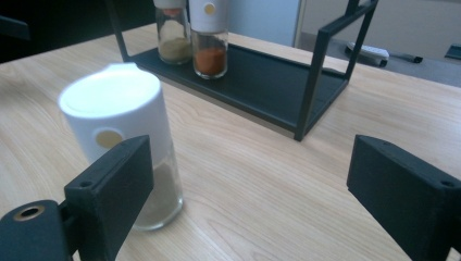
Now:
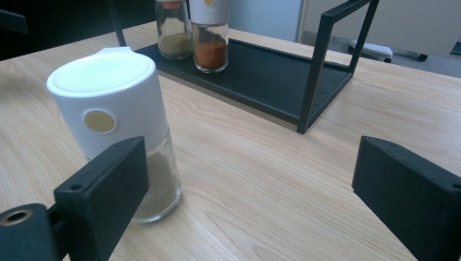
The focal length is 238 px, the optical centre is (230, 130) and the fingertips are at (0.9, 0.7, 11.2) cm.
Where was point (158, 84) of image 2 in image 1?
[163, 100]
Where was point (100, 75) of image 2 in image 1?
[109, 95]
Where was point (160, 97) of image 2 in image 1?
[164, 112]
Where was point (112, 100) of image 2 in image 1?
[121, 120]
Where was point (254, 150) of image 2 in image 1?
[253, 157]
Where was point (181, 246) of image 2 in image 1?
[183, 252]
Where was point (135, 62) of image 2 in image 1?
[142, 82]
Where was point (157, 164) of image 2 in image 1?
[161, 174]
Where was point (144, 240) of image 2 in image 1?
[147, 247]
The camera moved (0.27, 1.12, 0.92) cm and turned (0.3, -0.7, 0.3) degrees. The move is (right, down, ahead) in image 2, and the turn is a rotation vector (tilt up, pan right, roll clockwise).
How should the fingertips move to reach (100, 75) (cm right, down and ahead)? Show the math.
Match in image 1: (109, 95)
Lens distortion: small
Corrected for the turn = (109, 95) rotated by (-0.3, 0.7, -0.3) degrees = (113, 97)
Disparity in y = 97 - 75 = 22 px
Pixels from centre = 97 - 130 = -33 px
Depth = (focal length * move down - pixels from centre * move ahead) / disparity = (238 * 1.12 - (-33) * 0.92) / 22 = (266.56 - (-30.36)) / 22 = 296.92 / 22 = 13.5 cm
Right of the camera = (x - centre x) * depth / focal length = (100 - 230) * 13.5 / 238 = -7.4 cm
Down from the camera = (y - centre y) * depth / focal length = (75 - 130) * 13.5 / 238 = -3.1 cm
Offset = (right, down, depth) - fingertips = (-7.4, -3.1, 13.5) - (0.9, 0.7, 11.2) = (-8.3, -3.8, 2.3) cm
Between the fingers? no
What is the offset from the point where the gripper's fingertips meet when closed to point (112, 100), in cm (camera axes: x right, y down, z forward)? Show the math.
Match in image 1: (121, 120)
Lens distortion: small
Corrected for the turn = (121, 120) rotated by (-0.3, 0.7, -0.3) degrees = (124, 122)
Disparity in y = 122 - 100 = 22 px
Pixels from centre = 122 - 130 = -8 px
Depth = (focal length * move down - pixels from centre * move ahead) / disparity = (238 * 1.12 - (-8) * 0.92) / 22 = (266.56 - (-7.36)) / 22 = 273.92 / 22 = 12.5 cm
Right of the camera = (x - centre x) * depth / focal length = (112 - 230) * 12.5 / 238 = -6.2 cm
Down from the camera = (y - centre y) * depth / focal length = (100 - 130) * 12.5 / 238 = -1.6 cm
Offset = (right, down, depth) - fingertips = (-6.2, -1.6, 12.5) - (0.9, 0.7, 11.2) = (-7.1, -2.3, 1.3) cm
Between the fingers? no
